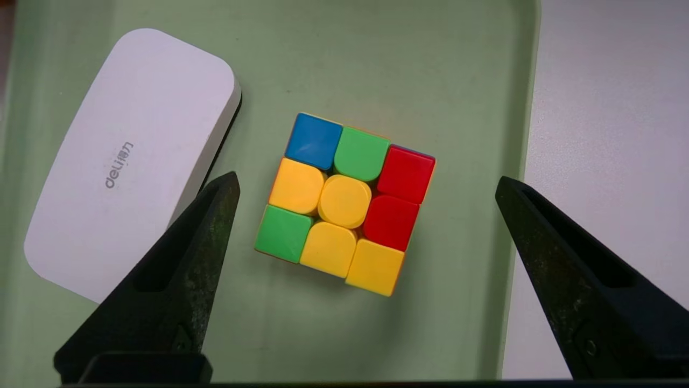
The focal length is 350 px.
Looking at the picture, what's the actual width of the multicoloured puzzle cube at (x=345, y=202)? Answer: 54 millimeters
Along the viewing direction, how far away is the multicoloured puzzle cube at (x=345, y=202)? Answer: 129 millimeters
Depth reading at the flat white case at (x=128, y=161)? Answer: 156 millimeters
